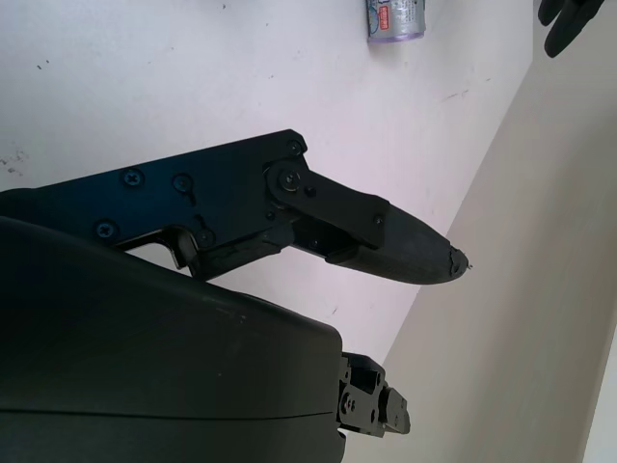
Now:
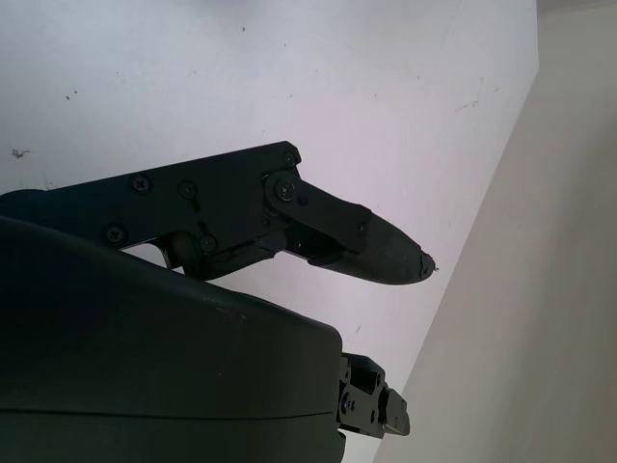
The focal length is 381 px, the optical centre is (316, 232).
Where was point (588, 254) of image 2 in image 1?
[568, 248]
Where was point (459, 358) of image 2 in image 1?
[436, 344]
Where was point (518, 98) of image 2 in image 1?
[510, 90]
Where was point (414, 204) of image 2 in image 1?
[397, 191]
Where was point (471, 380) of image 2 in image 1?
[447, 366]
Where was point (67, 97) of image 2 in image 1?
[39, 67]
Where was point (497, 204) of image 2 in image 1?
[483, 196]
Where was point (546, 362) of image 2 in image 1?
[519, 350]
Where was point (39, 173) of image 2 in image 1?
[7, 143]
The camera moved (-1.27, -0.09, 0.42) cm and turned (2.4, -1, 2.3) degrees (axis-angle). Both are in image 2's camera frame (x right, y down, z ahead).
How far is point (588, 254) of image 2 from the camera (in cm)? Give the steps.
Match in image 1: (568, 248)
Lens distortion: small
With the camera's turn undone = (568, 248) rotated by (-2.4, 1, -2.3) degrees = (579, 254)
Parallax in x = 579 - 588 = -9 px, too small to triangulate
Depth by eye ≈ 59.7 cm
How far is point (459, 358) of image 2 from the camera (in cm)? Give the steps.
Match in image 1: (436, 344)
Lens distortion: small
With the camera's turn undone = (436, 344) rotated by (-2.4, 1, -2.3) degrees = (450, 357)
Parallax in x = 450 - 459 = -9 px, too small to triangulate
Depth by eye ≈ 57.4 cm
